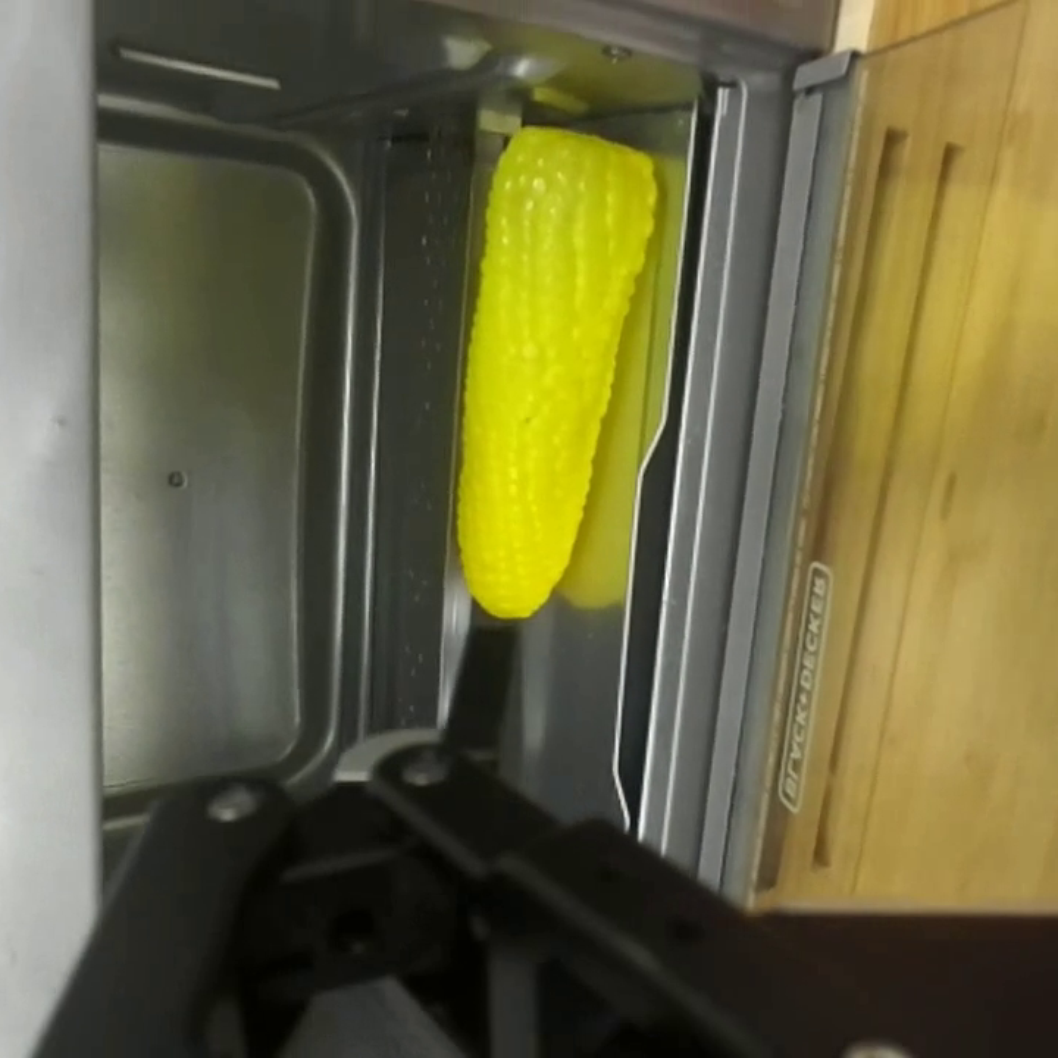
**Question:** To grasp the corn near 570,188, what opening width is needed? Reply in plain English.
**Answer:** The corn near 570,188 is approximately 4.6 cm in width.

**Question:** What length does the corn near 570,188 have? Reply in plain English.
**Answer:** The estimate for the length of the corn near 570,188 is 15.6 cm.

